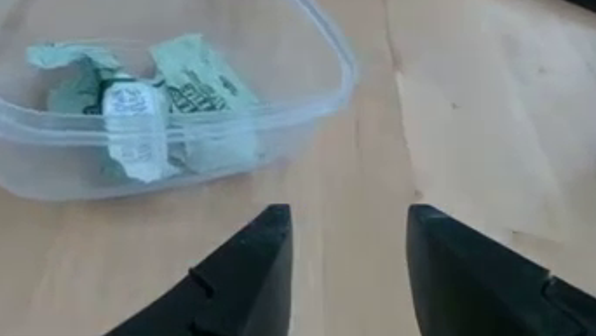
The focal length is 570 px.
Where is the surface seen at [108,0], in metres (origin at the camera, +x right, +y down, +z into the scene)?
(-0.091, -0.080, 0.264)

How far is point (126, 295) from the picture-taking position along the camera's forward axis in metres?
0.177

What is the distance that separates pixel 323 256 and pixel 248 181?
0.136 feet

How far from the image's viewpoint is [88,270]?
0.177 metres

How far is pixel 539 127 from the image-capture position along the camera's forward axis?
0.341 meters

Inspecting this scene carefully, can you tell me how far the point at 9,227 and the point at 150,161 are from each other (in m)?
0.048

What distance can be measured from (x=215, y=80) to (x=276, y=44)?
0.201 feet

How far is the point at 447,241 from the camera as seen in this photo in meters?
0.088

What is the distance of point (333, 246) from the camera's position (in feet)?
0.726

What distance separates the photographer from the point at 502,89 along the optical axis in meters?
0.355

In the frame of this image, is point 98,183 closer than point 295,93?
Yes

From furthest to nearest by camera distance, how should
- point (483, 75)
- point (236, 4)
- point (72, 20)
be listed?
point (483, 75) > point (236, 4) > point (72, 20)

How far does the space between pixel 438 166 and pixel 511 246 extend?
50mm

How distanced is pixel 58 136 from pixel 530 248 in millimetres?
212

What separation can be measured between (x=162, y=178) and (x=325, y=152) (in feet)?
0.266

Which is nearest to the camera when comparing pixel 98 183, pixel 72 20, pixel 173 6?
pixel 98 183

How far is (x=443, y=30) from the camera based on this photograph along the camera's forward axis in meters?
0.377

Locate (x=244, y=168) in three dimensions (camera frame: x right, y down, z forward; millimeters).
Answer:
(-21, 0, 227)

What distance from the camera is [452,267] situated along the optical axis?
8.3cm

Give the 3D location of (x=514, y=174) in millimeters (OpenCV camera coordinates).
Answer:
(115, 3, 300)

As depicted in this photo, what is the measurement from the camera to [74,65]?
0.729ft

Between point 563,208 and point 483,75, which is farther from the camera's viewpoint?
point 483,75

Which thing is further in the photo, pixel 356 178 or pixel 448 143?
pixel 448 143
